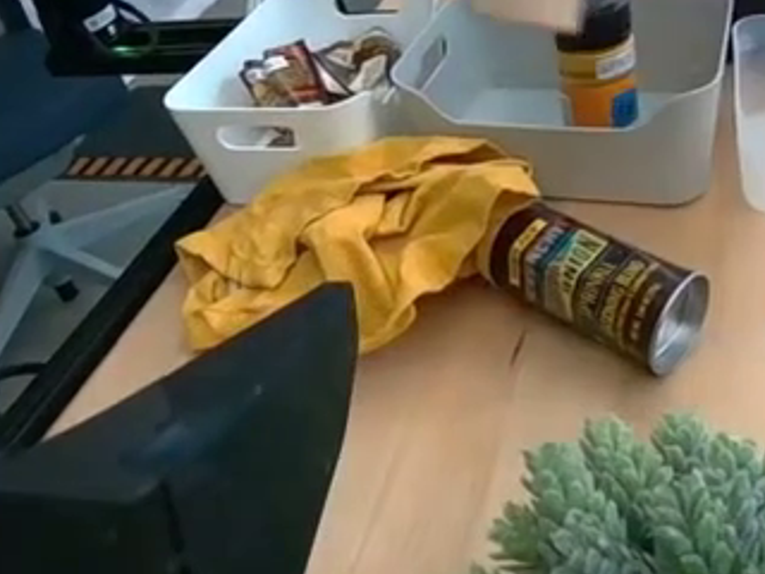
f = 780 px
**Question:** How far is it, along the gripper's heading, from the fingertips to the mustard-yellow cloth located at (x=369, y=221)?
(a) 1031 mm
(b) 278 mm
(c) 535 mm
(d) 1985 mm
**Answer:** (b) 278 mm

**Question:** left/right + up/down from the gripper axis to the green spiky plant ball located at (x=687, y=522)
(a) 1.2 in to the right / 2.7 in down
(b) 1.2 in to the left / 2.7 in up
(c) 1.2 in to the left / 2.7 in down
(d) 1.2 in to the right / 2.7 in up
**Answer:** (a) 1.2 in to the right / 2.7 in down

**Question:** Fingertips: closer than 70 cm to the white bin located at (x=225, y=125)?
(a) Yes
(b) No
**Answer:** (a) Yes

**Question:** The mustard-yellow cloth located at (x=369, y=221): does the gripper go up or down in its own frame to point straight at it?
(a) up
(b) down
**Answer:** (b) down

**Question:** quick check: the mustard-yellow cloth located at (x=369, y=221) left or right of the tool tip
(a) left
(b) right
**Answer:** (a) left

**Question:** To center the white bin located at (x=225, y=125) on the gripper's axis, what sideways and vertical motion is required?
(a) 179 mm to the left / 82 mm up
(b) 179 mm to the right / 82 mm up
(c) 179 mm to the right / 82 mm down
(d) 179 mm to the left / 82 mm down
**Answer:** (d) 179 mm to the left / 82 mm down

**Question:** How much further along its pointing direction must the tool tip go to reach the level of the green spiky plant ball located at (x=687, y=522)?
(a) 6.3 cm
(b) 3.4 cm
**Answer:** (b) 3.4 cm

